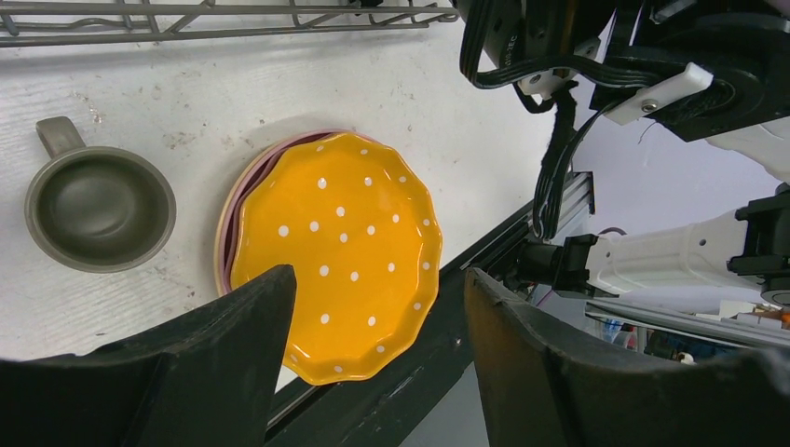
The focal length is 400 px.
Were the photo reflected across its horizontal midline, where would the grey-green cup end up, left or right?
left
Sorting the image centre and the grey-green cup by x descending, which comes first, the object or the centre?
the centre
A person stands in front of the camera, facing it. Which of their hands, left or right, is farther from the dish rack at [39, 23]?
left
